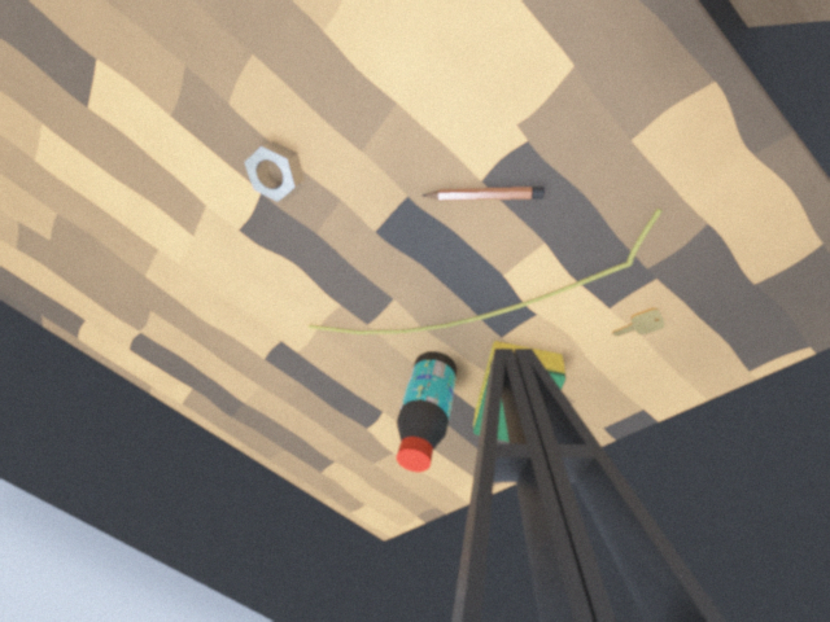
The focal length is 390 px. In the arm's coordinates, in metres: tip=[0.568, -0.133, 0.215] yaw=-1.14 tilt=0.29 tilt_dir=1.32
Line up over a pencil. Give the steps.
Pencil: pixel (488, 193)
Going straight down, the gripper lands at: (511, 152)
Gap right in the picture ≈ -0.013 m
Gap up in the picture ≈ -0.030 m
Picture right, in the arm's axes = (cos(yaw), sin(yaw)) = (cos(-1.14), sin(-1.14)) = (0.418, -0.909)
Picture up, in the arm's axes = (-sin(yaw), cos(yaw)) = (0.909, 0.418)
Move = gap right × picture right + gap up × picture up = -0.013 × (0.418, -0.909) + (-0.030) × (0.909, 0.418) = (-0.033, -0.001) m
Target = tip + move = (0.568, -0.133) + (-0.033, -0.001) = (0.535, -0.134) m
Distance to move = √((-0.033)² + (-0.001)²) = 0.033 m
Lined up before moving (within 0.02 m)? 0.033 ≥ 0.02, so no
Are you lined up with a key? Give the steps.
Key: pixel (643, 323)
Going straight down, the gripper lands at: (511, 152)
Gap right in the picture ≈ 0.139 m
Gap up in the picture ≈ -0.131 m
Picture right, in the arm's axes = (cos(yaw), sin(yaw)) = (cos(-1.14), sin(-1.14)) = (0.418, -0.909)
Picture up, in the arm's axes = (-sin(yaw), cos(yaw)) = (0.909, 0.418)
Move = gap right × picture right + gap up × picture up = 0.139 × (0.418, -0.909) + (-0.131) × (0.909, 0.418) = (-0.061, -0.181) m
Target = tip + move = (0.568, -0.133) + (-0.061, -0.181) = (0.507, -0.314) m
Distance to move = √((-0.061)² + (-0.181)²) = 0.191 m
Lined up (within 0.02 m)? 0.191 ≥ 0.02, so no
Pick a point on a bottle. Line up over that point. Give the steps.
Bottle: pixel (426, 410)
Going straight down, the gripper lands at: (511, 152)
Gap right in the picture ≈ -0.039 m
Gap up in the picture ≈ -0.204 m
Picture right, in the arm's axes = (cos(yaw), sin(yaw)) = (cos(-1.14), sin(-1.14)) = (0.418, -0.909)
Picture up, in the arm's axes = (-sin(yaw), cos(yaw)) = (0.909, 0.418)
Move = gap right × picture right + gap up × picture up = -0.039 × (0.418, -0.909) + (-0.204) × (0.909, 0.418) = (-0.202, -0.050) m
Target = tip + move = (0.568, -0.133) + (-0.202, -0.050) = (0.366, -0.183) m
Distance to move = √((-0.202)² + (-0.050)²) = 0.208 m
Lined up before moving (within 0.02 m)? 0.208 ≥ 0.02, so no
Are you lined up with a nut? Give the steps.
Nut: pixel (266, 178)
Going straight down, the gripper lands at: (511, 152)
Gap right in the picture ≈ -0.201 m
Gap up in the picture ≈ -0.037 m
Picture right, in the arm's axes = (cos(yaw), sin(yaw)) = (cos(-1.14), sin(-1.14)) = (0.418, -0.909)
Picture up, in the arm's axes = (-sin(yaw), cos(yaw)) = (0.909, 0.418)
Move = gap right × picture right + gap up × picture up = -0.201 × (0.418, -0.909) + (-0.037) × (0.909, 0.418) = (-0.118, 0.167) m
Target = tip + move = (0.568, -0.133) + (-0.118, 0.167) = (0.450, 0.034) m
Distance to move = √((-0.118)² + 0.167²) = 0.204 m
Lined up (within 0.02 m)? 0.204 ≥ 0.02, so no
